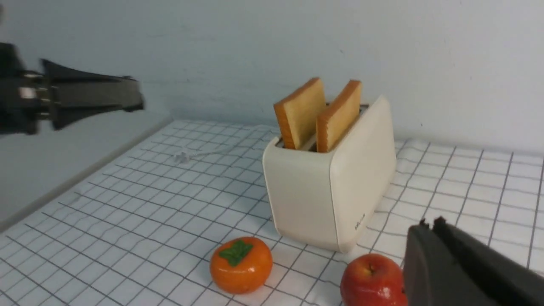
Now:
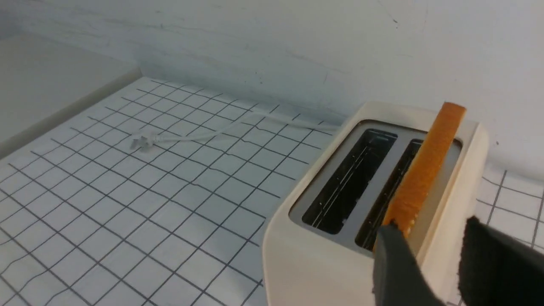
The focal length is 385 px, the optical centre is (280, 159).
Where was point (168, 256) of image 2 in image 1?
[208, 214]
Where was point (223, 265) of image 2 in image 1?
[245, 214]
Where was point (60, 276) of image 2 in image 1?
[139, 233]
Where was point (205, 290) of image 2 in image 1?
[235, 227]
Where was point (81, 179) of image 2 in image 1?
[143, 184]
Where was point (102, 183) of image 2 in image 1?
[158, 184]
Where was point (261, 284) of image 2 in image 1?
[268, 216]
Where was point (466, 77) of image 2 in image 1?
[390, 82]
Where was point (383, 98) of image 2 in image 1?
hidden
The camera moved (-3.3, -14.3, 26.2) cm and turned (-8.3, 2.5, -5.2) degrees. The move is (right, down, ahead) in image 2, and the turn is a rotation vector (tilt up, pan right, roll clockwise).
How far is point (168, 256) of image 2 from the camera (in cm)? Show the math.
In image 1: (208, 214)
Lens distortion: small
With the camera's turn undone = (208, 214) rotated by (8.3, -2.5, 5.2) degrees = (189, 151)
Shift in y = 151 - 256 = -105 px
Pixels from centre = 151 - 159 = -8 px
Depth = (focal length * move down - pixels from centre * move ahead) / shift = (385 * (-14.3) - (-8) * 26.2) / (-105) = (-5505.5 - (-209.6)) / (-105) = -5295.9 / (-105) = 50.4 cm
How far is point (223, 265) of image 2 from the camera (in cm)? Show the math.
In image 1: (245, 214)
Lens distortion: small
With the camera's turn undone = (245, 214) rotated by (8.3, -2.5, 5.2) degrees = (226, 154)
Shift in y = 154 - 265 = -111 px
Pixels from centre = 154 - 159 = -5 px
Depth = (focal length * move down - pixels from centre * move ahead) / shift = (385 * (-14.3) - (-5) * 26.2) / (-111) = (-5505.5 - (-131)) / (-111) = -5374.5 / (-111) = 48.4 cm
